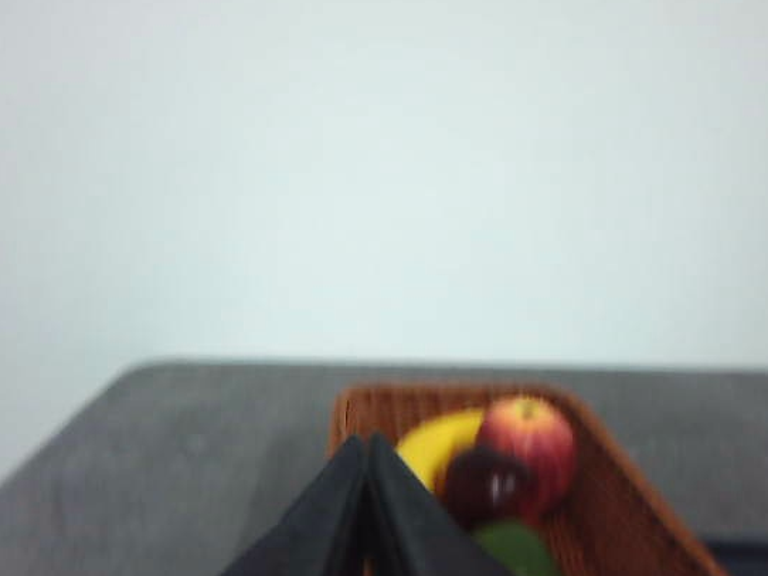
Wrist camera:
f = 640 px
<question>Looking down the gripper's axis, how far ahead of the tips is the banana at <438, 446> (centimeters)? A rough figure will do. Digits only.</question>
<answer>26</answer>
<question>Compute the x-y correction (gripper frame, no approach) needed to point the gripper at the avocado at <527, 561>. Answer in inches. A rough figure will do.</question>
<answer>right 3; down 6</answer>
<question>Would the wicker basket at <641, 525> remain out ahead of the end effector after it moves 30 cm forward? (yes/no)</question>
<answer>no</answer>
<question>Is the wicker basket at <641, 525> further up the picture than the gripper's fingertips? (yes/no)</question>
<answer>no</answer>
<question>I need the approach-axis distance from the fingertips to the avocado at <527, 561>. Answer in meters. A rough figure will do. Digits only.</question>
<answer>0.13</answer>
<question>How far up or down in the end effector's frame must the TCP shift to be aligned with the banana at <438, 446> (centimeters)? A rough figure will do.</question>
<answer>down 17</answer>
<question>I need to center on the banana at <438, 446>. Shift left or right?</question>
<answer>right</answer>
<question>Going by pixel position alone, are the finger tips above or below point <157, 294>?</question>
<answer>below</answer>
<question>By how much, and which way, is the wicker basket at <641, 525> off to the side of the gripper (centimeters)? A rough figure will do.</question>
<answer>right 15</answer>
